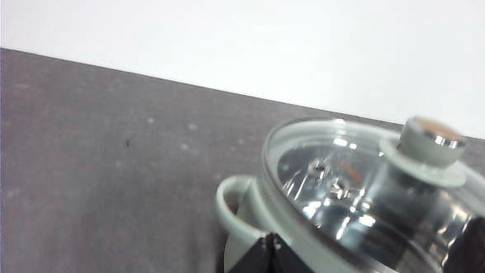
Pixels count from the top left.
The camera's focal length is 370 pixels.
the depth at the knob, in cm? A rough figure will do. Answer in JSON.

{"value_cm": 27}

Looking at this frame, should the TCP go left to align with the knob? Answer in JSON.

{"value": false}

